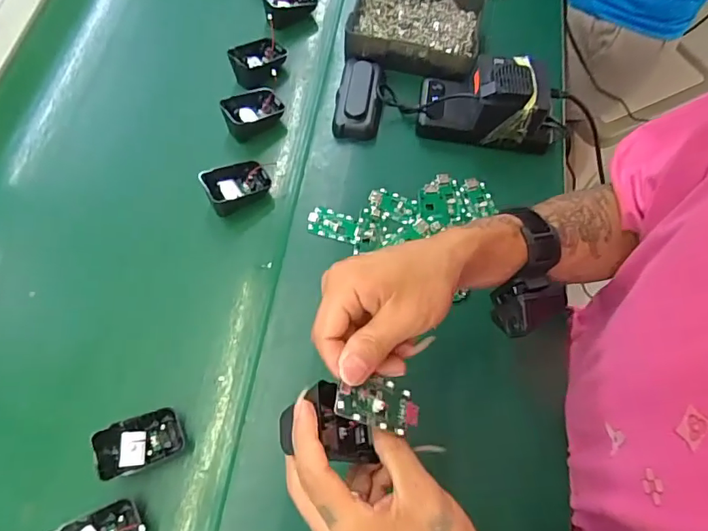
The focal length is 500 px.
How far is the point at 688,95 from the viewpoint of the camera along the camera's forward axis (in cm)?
95.6

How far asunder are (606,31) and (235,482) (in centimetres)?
81.2

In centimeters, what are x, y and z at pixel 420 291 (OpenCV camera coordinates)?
(4.1, 1.6, 30.8)

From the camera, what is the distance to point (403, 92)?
61.9 centimetres

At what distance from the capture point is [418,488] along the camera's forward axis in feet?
0.963

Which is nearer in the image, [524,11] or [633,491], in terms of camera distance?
[633,491]

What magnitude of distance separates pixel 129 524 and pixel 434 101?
51.6 centimetres

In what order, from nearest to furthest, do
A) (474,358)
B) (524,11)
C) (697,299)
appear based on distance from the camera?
(697,299)
(474,358)
(524,11)

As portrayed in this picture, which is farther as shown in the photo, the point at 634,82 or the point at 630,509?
the point at 634,82

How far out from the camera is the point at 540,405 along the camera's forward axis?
20.52 inches

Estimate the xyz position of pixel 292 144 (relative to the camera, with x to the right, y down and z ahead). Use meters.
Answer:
(-0.072, -0.142, 0.587)

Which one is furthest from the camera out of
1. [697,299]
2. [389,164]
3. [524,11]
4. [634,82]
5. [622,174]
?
[634,82]

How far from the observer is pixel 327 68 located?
2.057 feet

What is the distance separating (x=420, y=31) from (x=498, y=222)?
0.374m

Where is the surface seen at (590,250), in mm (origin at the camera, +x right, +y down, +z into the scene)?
(194, -13, 409)

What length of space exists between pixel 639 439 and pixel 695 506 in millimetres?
62

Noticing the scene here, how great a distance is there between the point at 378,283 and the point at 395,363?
0.057 metres

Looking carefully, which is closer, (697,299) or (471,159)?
(697,299)

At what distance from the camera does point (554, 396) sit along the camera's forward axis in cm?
51.9

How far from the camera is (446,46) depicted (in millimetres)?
610

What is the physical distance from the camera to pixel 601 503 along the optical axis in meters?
0.359

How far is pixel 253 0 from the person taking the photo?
0.731m

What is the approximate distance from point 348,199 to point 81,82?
386 millimetres
